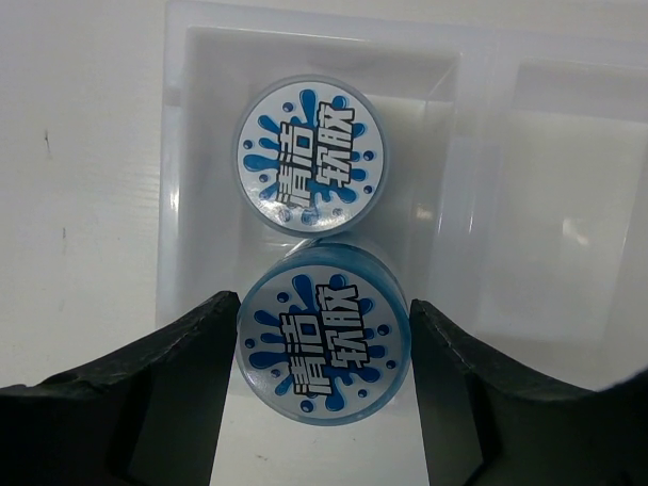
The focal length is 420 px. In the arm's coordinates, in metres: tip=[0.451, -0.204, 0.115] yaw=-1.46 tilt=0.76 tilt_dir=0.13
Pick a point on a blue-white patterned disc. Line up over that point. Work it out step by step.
Blue-white patterned disc: at (323, 333)
Going straight down, the gripper lands at: (324, 306)
Offset right in the picture ≈ 0.000 m
Offset up in the picture ≈ -0.008 m
Picture right, in the arm's axes = (cos(yaw), sin(yaw)) = (cos(-1.46), sin(-1.46)) = (0.111, -0.994)
Picture up, in the arm's axes = (-sin(yaw), cos(yaw)) = (0.994, 0.111)
Move = offset right × picture right + offset up × picture up = 0.000 × (0.111, -0.994) + (-0.008) × (0.994, 0.111) = (-0.008, -0.001) m
Target = tip + move = (0.451, -0.204) + (-0.008, -0.001) = (0.443, -0.205) m
Distance to move = √((-0.008)² + (-0.001)²) = 0.008 m
Lined up before the move (within 0.02 m)? 0.008 < 0.02, so yes
